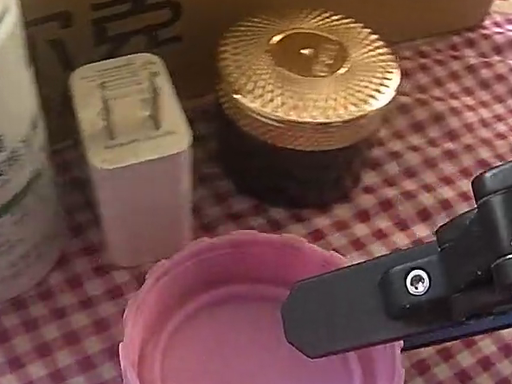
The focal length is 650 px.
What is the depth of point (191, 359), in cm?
14.6
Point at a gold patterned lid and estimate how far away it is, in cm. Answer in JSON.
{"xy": [305, 79], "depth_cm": 18.0}
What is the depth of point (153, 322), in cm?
14.5
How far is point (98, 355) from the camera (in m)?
0.170
